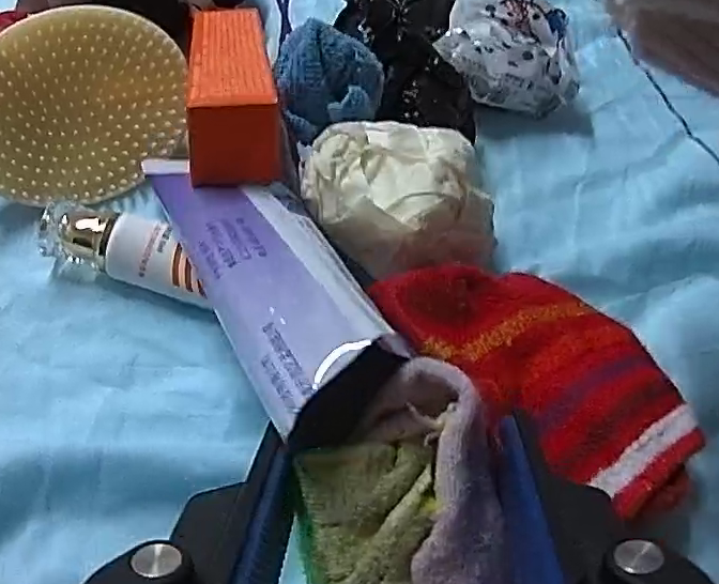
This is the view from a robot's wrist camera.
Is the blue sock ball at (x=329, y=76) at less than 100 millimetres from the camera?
No
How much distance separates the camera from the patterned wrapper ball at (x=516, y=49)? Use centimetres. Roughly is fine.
About 23 centimetres from the camera.
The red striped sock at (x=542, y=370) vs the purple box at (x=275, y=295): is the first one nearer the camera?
No
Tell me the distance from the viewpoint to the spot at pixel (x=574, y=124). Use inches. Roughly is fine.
It's roughly 10 inches from the lens.
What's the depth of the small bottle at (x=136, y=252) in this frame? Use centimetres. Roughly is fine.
It's about 17 centimetres away.
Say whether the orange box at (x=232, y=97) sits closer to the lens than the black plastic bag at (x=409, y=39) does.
Yes
